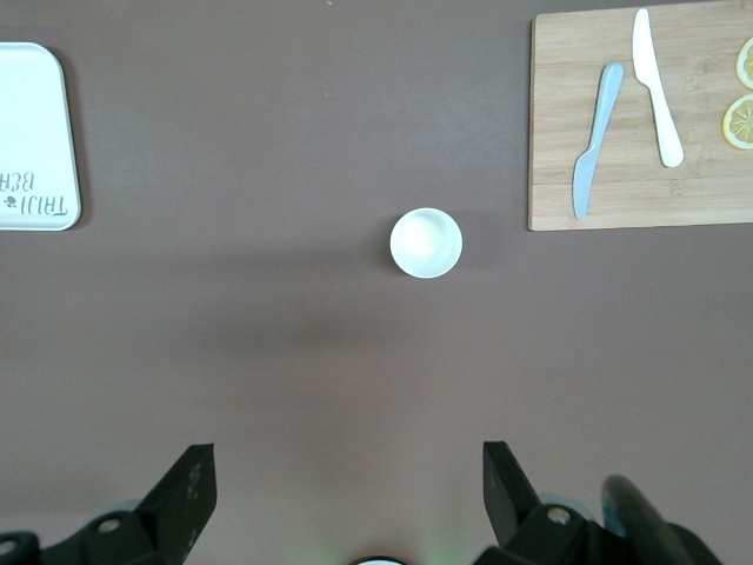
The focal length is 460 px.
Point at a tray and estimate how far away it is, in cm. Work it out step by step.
Location: (35, 128)
Endpoints: (41, 45), (41, 231)
Size in pixels = 231 - 45 = 186 px
True size: about 22.2 cm
Depth = focal length * true size / size in pixels = 460 * 22.2 / 186 = 54.9 cm
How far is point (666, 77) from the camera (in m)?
0.509
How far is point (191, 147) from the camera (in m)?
0.560
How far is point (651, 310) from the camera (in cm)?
57.5
